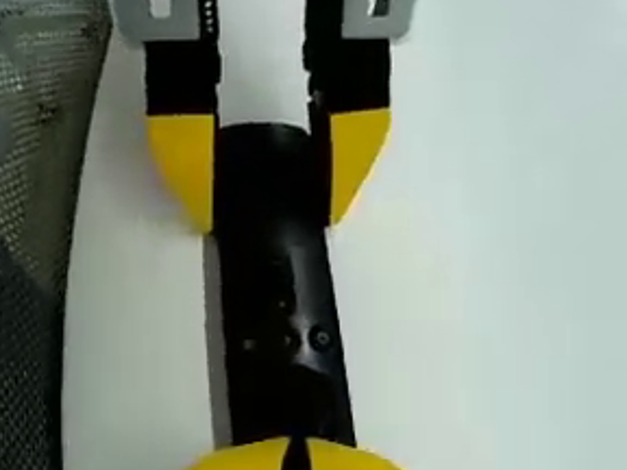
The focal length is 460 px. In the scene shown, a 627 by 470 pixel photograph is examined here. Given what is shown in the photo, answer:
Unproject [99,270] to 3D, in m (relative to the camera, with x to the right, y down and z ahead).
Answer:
(-0.077, 0.014, 0.153)

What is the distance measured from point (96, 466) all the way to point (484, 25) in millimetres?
309

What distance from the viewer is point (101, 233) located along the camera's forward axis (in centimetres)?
15.9

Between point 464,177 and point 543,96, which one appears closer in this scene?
point 464,177

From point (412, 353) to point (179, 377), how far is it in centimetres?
8.2

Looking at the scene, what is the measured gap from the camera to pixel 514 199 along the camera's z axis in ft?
0.658

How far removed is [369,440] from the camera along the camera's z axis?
0.145 metres

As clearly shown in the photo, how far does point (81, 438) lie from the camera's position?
12.7 centimetres

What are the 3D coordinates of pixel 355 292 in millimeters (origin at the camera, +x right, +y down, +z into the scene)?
(16, 21, 168)

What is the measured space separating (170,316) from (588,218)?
0.658ft

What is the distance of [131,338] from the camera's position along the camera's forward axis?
0.476 ft

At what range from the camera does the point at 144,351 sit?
0.144m

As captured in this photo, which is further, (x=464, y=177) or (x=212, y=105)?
(x=464, y=177)

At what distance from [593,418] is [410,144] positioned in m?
0.149

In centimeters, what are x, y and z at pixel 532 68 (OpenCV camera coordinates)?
(13.8, -10.2, 24.9)

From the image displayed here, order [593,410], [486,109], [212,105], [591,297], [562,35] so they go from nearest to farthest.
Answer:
1. [212,105]
2. [593,410]
3. [591,297]
4. [486,109]
5. [562,35]

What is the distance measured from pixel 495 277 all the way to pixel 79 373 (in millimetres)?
163

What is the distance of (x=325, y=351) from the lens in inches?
5.93

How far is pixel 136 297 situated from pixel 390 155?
12.1 centimetres

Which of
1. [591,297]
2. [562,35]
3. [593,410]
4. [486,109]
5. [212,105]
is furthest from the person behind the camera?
[562,35]

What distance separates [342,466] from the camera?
9.3cm

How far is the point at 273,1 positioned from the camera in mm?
233
